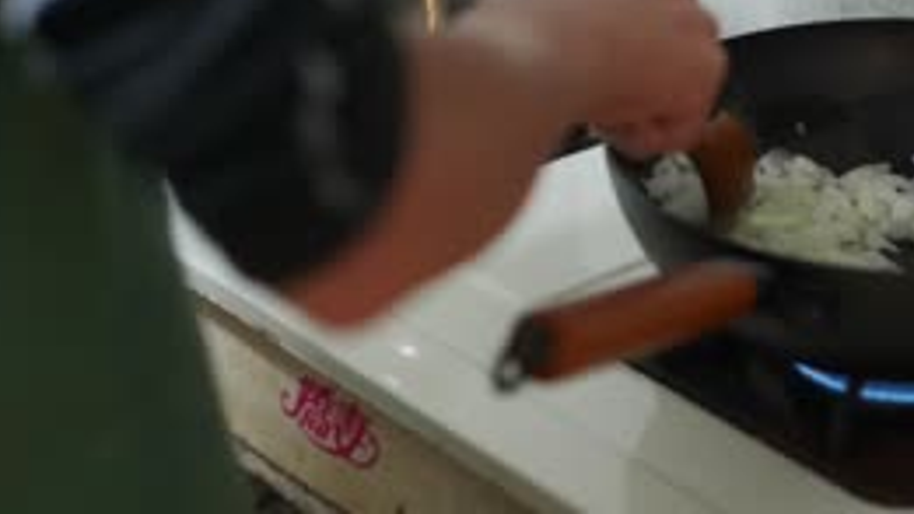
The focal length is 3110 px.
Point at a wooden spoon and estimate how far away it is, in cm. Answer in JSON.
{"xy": [726, 166], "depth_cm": 148.9}
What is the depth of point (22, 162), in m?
1.228
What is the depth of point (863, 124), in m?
1.614
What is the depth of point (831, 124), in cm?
161.6
